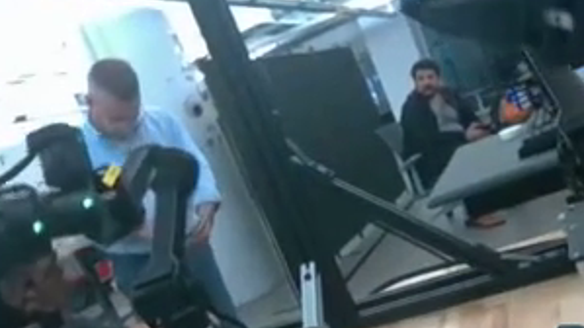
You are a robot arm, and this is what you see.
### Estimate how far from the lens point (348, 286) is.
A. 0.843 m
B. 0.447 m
A.

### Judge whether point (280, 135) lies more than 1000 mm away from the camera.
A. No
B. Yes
A.

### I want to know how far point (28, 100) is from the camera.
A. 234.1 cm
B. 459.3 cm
B.

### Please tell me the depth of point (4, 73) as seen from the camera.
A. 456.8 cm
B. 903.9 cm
A.

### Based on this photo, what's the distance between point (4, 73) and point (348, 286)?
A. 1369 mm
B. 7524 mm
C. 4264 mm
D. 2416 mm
C.

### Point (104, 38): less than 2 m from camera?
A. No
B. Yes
A.

